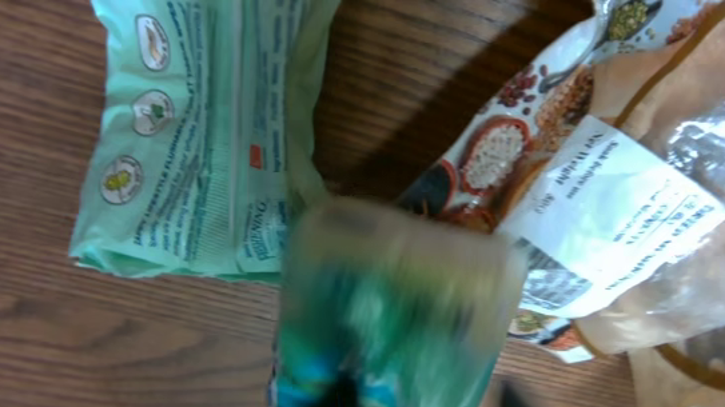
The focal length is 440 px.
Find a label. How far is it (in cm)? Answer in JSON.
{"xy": [612, 215], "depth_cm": 9.6}
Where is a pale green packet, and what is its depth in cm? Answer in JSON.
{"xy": [202, 178], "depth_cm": 10.5}
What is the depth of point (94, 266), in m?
0.118
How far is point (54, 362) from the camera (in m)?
0.181
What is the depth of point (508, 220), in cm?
9.8
